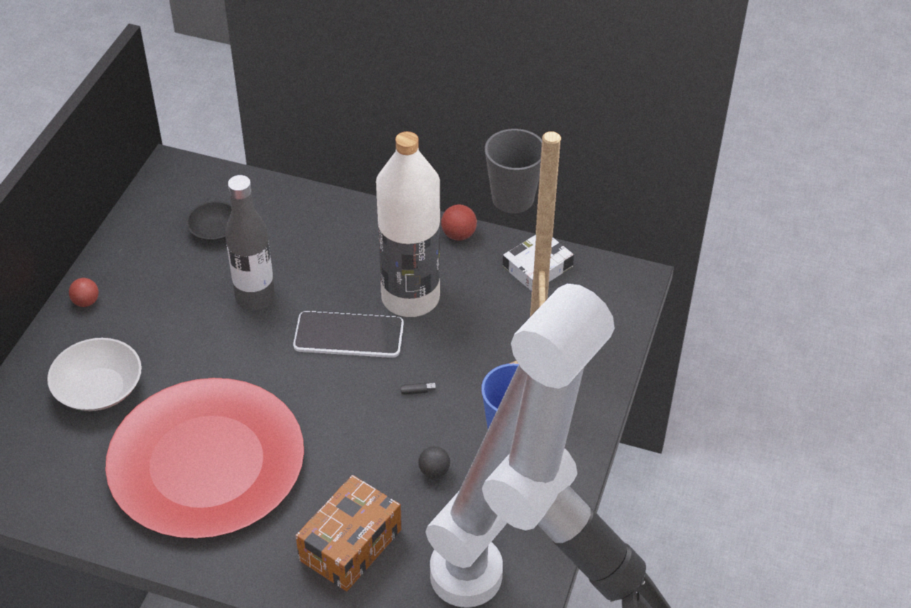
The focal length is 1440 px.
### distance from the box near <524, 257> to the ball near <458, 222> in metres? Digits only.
0.12

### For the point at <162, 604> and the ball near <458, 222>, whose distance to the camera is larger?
point at <162, 604>

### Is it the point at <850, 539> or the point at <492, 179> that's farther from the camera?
point at <850, 539>

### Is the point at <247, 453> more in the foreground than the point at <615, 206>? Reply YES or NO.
YES

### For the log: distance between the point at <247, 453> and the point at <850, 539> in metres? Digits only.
1.49

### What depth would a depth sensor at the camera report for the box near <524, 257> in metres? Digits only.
2.19

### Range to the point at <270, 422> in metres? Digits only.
2.00

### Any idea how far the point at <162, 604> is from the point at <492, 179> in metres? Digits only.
1.33

